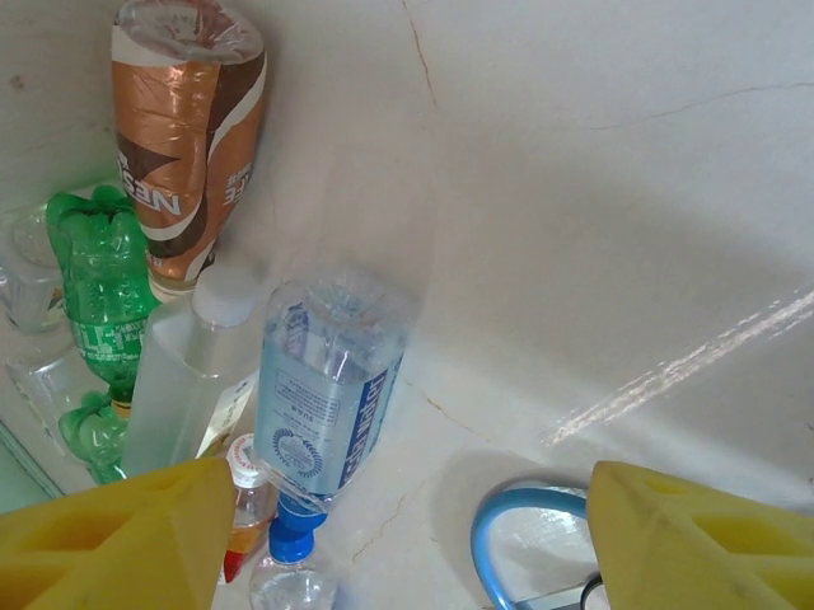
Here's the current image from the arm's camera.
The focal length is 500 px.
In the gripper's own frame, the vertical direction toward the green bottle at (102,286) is down.
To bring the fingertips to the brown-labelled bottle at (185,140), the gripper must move 0.091 m to the left, 0.042 m up and 0.138 m forward.
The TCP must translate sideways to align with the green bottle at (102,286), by 0.179 m to the left.
